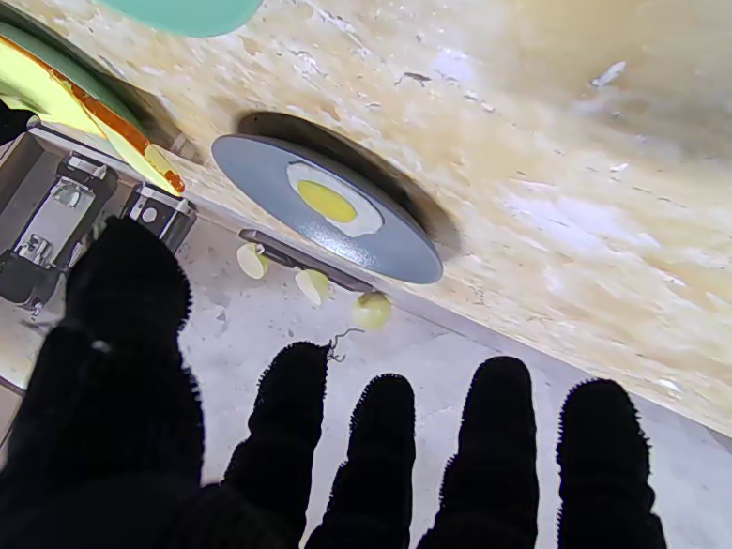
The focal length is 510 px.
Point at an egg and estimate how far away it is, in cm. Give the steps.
Position in the image: (358, 222)
Endpoints: (288, 166), (375, 231)
Apparent size = √((375 − 288)² + (231 − 166)²) = 109 px
Real size ≈ 7.8 cm
Depth = focal length × real size / apparent size = 510 × 7.8 / 109 = 36.5 cm
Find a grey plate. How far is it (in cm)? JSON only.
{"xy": [388, 260], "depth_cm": 40.5}
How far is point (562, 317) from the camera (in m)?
0.37
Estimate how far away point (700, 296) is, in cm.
24.0
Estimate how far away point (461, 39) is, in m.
0.17
